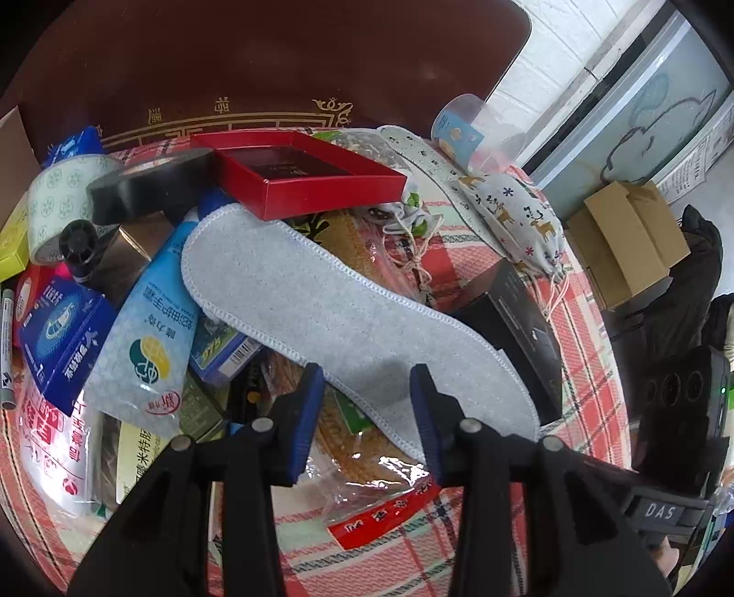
**From where this photo was taken, how far away is the pale blue hand-cream tube at (147,325)?**
Approximately 9.2 centimeters.

**From where this photo was taken, how far away is the open red cardboard box lid at (313,178)?**
Approximately 11.7 centimeters.

**From where this photo was taken, how far away is the black charger box at (519,317)?**
Approximately 15.9 centimeters.

**From where this photo was taken, how far away is the point at (280,261)?**
Approximately 12.8 centimeters.

**From where this photo was taken, how far away is the point at (339,135)?**
Approximately 21.0 centimeters.

**From where this photo was taken, how far away is the point at (442,378)?**
Approximately 13.2 centimeters.

**What's the z-distance of the point at (432,394) from the camera?**
About 9.6 centimeters.

